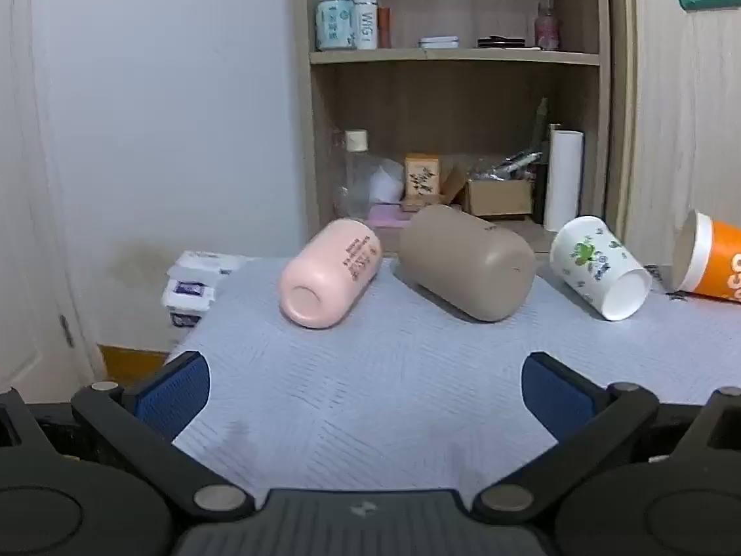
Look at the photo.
Seen from the camera, is the motion right or left when the hand shifts sideways from where the orange cup is to where the tan bottle at (476, 264) is?
=> Left.
If this image were split down the middle into two tiles, which tile would hold the orange cup, right or left?
=> Right.
